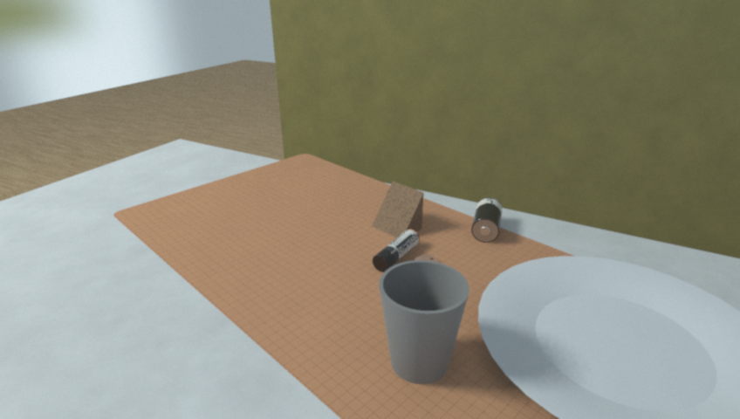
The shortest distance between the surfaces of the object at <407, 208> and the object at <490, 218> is 6 cm.
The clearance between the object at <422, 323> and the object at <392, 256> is 10 cm.
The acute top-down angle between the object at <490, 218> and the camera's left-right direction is 73 deg.
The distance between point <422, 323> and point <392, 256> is 18 cm.
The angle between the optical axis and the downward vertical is 63 deg.
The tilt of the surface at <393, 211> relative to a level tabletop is 53 deg.
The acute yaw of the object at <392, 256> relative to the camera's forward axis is 35 deg.
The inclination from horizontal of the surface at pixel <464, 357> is 0 deg.
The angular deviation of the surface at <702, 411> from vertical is 72 deg.
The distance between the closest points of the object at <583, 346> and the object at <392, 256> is 10 cm.
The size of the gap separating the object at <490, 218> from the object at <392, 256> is 7 cm.
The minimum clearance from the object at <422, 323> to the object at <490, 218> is 19 cm.
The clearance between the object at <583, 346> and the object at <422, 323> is 3 cm.
